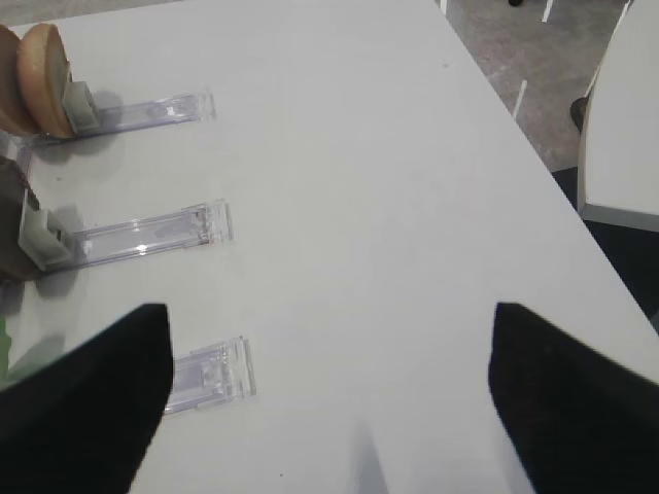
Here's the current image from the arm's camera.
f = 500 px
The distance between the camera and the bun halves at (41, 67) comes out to 36.3 centimeters.
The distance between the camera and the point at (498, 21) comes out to 181.4 centimeters.
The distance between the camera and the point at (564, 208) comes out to 39.0 centimeters.
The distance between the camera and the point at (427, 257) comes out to 35.8 centimeters.
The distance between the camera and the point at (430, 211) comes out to 38.5 centimeters.
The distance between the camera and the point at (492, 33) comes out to 177.2 centimeters.
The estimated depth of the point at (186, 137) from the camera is 43.6 centimeters.
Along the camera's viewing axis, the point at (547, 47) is 173.6 centimeters out.
